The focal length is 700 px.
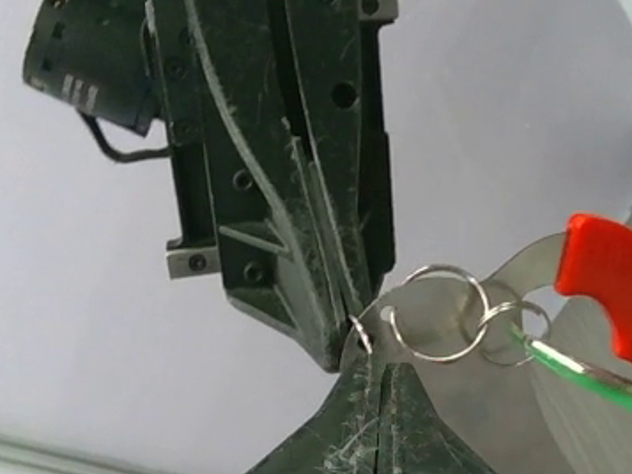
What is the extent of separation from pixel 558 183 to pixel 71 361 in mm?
624

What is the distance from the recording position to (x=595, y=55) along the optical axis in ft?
2.389

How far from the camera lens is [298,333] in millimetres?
193

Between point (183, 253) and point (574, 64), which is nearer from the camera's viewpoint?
point (183, 253)

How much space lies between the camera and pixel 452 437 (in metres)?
0.096

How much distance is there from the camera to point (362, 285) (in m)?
0.169

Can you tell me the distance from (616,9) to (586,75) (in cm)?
7.0

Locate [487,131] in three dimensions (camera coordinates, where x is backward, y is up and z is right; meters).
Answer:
(-0.761, 0.115, 0.190)

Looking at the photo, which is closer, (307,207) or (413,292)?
(413,292)

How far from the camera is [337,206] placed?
18.2cm

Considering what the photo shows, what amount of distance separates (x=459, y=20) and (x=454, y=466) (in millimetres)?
681

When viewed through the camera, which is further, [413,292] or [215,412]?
[215,412]

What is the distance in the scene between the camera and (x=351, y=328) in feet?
0.537

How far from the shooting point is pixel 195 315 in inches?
33.46

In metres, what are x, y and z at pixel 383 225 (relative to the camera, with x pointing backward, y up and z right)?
(-0.234, 0.004, 0.023)

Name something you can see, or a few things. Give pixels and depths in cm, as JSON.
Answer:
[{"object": "flat red oval tag", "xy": [429, 313], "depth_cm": 15.6}]

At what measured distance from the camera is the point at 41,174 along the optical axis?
0.760m

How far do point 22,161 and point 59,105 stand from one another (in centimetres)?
7.6
